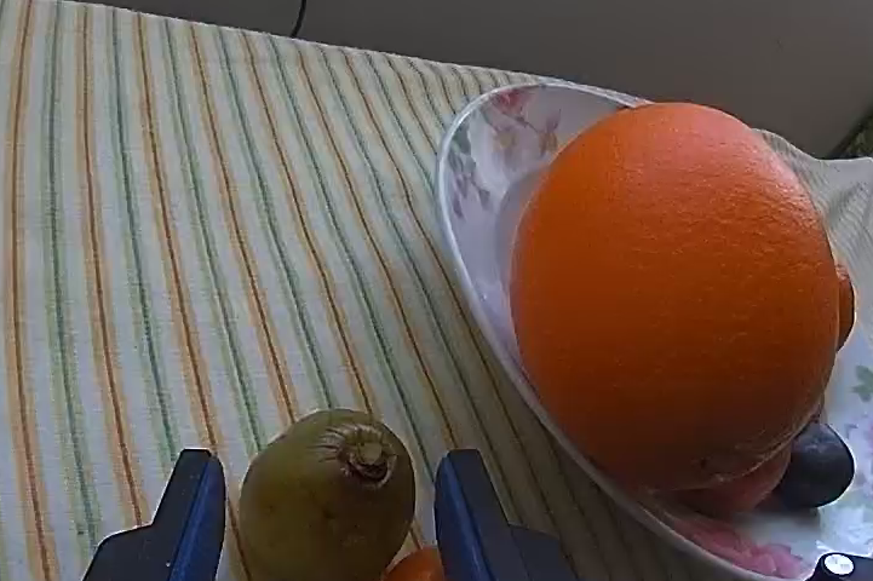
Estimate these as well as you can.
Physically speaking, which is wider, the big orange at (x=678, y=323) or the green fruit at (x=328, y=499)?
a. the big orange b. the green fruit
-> a
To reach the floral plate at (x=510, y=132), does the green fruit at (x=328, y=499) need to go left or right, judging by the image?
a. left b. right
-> b
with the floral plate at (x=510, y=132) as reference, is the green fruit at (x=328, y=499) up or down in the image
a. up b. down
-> b
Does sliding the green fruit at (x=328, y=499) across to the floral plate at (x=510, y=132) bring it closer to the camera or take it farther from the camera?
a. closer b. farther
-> b
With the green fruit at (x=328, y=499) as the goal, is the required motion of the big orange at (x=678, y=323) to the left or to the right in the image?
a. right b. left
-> b
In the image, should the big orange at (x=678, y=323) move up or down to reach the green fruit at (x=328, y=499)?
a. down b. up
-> a
